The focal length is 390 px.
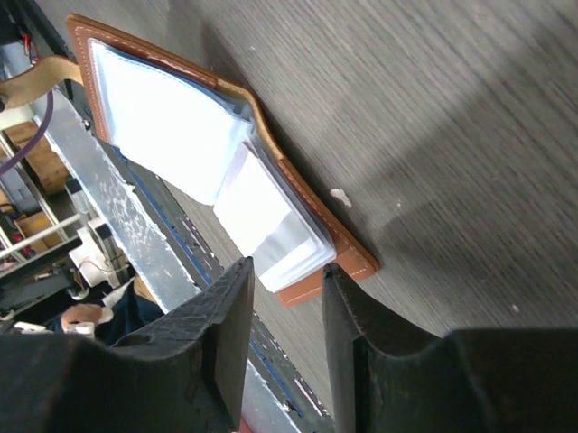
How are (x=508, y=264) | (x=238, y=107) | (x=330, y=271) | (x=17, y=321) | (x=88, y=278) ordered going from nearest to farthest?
1. (x=508, y=264)
2. (x=330, y=271)
3. (x=238, y=107)
4. (x=17, y=321)
5. (x=88, y=278)

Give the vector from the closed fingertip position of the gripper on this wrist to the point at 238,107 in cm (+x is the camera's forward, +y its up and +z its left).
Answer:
(0.7, 6.3, 1.9)

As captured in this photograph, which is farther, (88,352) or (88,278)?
(88,278)

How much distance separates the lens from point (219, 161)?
17.9cm

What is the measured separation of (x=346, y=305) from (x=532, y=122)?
2.27 inches

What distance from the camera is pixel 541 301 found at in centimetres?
10.1

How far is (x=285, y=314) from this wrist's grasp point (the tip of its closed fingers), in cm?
12.1

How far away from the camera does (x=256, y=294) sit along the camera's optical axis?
0.289 meters

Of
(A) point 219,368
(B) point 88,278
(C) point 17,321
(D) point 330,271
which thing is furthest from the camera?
(B) point 88,278

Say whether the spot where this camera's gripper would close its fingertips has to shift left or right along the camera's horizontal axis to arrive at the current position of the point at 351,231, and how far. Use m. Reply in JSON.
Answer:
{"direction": "right", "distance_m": 0.025}

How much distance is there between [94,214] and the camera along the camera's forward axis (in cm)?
91.3

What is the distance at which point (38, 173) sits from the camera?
356.8 cm

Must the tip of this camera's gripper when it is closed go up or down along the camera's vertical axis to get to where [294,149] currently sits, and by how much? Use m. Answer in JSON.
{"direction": "up", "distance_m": 0.046}

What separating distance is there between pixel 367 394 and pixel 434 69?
2.89 inches

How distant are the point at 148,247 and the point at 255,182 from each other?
40.9cm

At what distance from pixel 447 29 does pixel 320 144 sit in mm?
62

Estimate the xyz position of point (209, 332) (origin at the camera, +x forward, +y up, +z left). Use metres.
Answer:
(0.080, -0.024, 0.016)

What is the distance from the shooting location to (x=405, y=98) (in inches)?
4.01

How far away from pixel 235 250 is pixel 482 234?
0.630 ft

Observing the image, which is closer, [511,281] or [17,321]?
[511,281]

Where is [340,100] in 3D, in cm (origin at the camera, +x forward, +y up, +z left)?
(12.1, 3.6, -1.6)

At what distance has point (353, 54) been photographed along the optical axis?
108 mm

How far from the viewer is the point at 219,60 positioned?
0.539ft

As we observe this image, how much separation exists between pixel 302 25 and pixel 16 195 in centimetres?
398.0

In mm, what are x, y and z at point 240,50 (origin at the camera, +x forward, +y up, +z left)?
(148, 63, 18)

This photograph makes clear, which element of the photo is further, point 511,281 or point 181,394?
point 511,281

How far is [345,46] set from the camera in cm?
10.9
